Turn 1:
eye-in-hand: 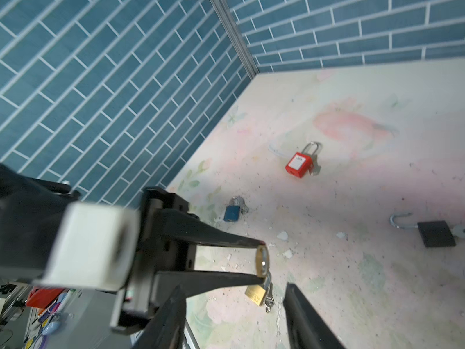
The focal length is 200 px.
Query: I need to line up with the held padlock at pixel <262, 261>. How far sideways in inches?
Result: right by 0.9 inches
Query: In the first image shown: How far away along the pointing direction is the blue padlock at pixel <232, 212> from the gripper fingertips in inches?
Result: about 13.0 inches
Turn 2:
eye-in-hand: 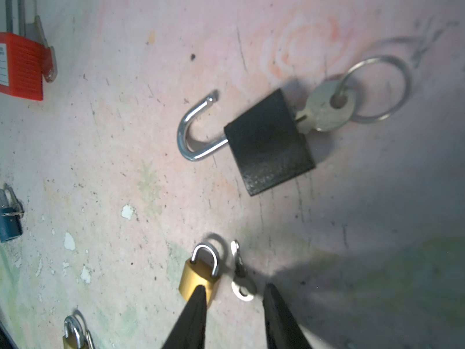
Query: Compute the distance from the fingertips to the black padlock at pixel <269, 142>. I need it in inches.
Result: about 2.7 inches
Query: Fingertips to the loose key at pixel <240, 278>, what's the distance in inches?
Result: about 0.4 inches
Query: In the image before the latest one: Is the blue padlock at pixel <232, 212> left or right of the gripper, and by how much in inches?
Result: right by 0.2 inches
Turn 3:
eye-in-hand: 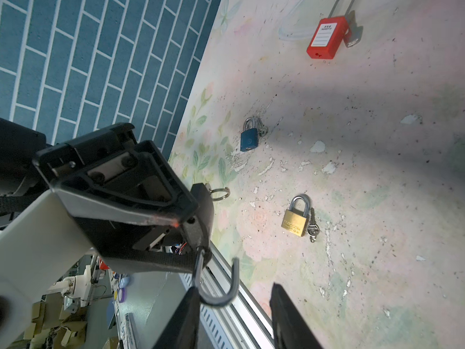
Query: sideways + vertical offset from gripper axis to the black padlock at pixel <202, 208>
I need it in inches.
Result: left by 0.6 inches / up by 0.9 inches
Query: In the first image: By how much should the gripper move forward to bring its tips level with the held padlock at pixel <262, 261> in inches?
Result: about 1.7 inches
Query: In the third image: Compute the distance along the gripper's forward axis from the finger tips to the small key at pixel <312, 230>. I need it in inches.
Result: about 6.1 inches
